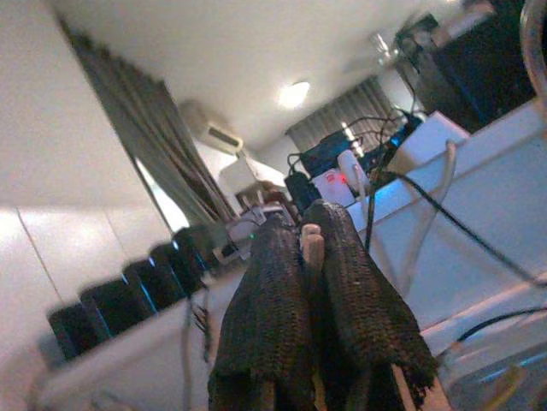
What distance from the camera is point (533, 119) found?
1.316ft

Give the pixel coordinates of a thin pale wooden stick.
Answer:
[312, 248]

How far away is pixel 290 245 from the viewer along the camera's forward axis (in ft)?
0.250

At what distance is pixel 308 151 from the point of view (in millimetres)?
534

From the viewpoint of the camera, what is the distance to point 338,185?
51.7 cm

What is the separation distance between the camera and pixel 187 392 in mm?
527

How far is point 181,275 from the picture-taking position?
59.9 centimetres

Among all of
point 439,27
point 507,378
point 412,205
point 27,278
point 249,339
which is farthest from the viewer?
point 27,278

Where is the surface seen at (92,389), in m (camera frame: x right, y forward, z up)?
(-0.316, 0.590, -0.309)

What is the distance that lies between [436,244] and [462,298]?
0.252ft

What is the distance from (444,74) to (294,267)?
56.8cm

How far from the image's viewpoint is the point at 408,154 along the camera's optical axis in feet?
1.401

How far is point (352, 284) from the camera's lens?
0.063 meters

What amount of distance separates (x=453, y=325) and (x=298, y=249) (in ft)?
1.472

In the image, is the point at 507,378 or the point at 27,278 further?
the point at 27,278

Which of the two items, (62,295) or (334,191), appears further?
(62,295)

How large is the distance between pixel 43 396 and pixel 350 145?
666 mm

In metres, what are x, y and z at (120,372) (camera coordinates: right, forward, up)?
(-0.259, 0.572, -0.272)
